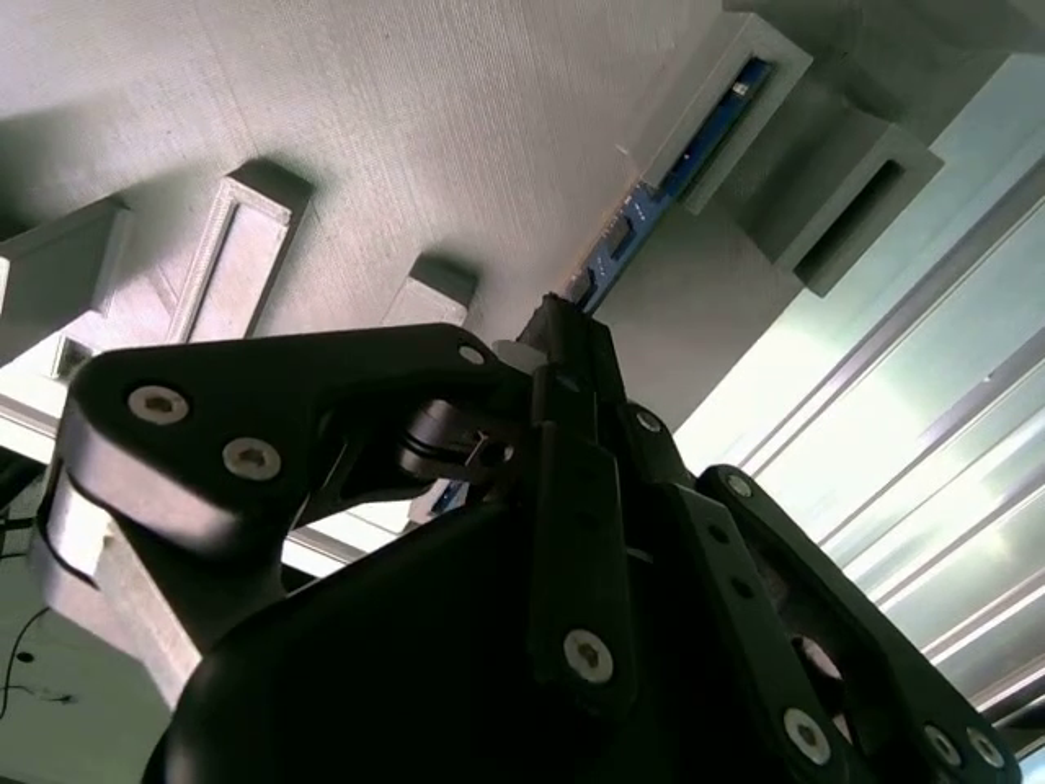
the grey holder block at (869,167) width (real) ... 23 millimeters.
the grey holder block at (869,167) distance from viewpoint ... 128 millimeters.
